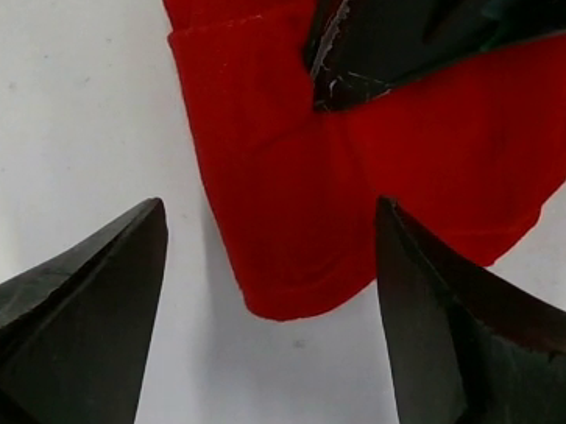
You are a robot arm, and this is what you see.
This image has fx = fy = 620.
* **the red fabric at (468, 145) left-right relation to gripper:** right
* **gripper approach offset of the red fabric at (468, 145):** 2.5 centimetres
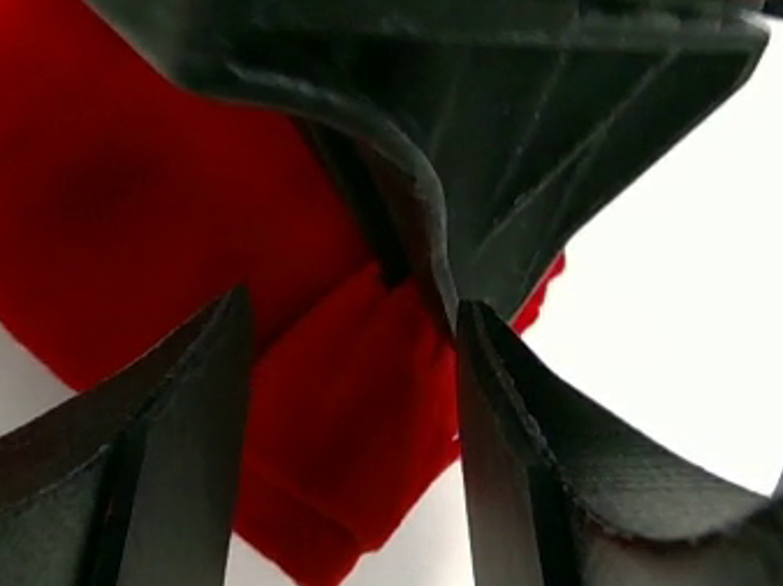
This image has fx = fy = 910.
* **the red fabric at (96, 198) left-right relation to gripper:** left
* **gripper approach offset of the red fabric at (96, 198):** 2.4 centimetres
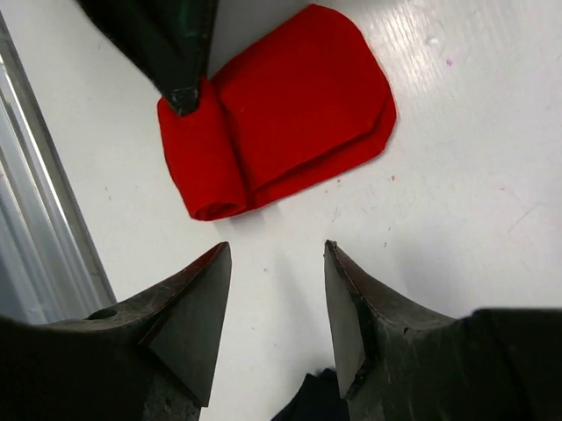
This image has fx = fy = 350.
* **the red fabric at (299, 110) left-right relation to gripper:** right
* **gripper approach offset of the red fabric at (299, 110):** 9.2 centimetres
